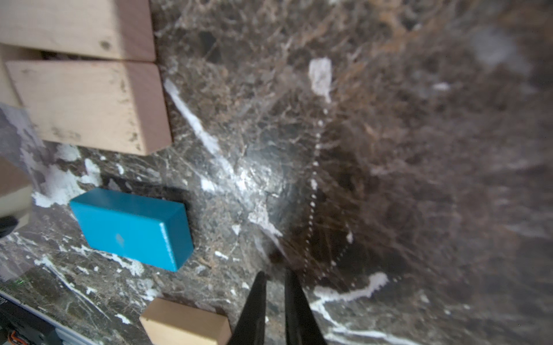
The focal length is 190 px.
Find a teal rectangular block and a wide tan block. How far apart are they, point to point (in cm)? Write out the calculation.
Teal rectangular block: pixel (135, 226), depth ≈ 9.2 cm
Wide tan block: pixel (93, 103), depth ≈ 7.0 cm
Gap across the image ≈ 4.7 cm
Depth gap = 9.2 - 7.0 = 2.2 cm
Total distance = √(gap across the image² + depth gap²) = √(4.7² + 2.2²) = 5.2 cm
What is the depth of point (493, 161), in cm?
5.6
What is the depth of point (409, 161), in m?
0.063
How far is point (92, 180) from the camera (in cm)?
11.3
